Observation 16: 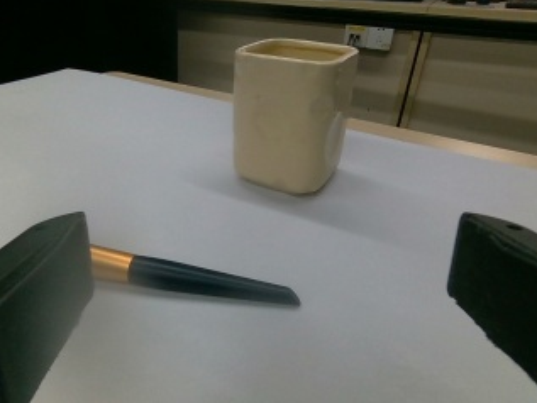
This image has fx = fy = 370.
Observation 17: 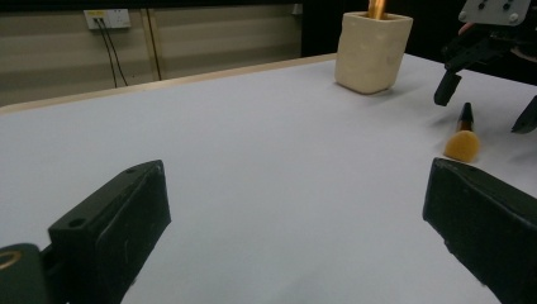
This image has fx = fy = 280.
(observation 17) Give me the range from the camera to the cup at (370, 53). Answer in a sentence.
I'd estimate 394 mm.
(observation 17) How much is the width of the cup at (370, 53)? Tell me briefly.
About 98 mm across.
